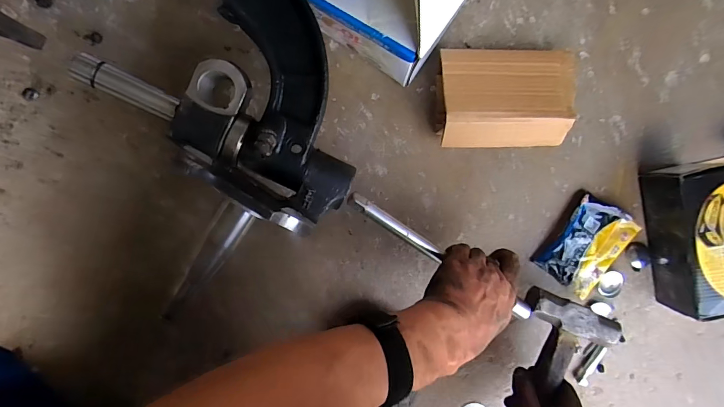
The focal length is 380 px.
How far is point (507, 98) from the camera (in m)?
0.429
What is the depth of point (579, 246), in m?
0.475
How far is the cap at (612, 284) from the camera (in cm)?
49.4
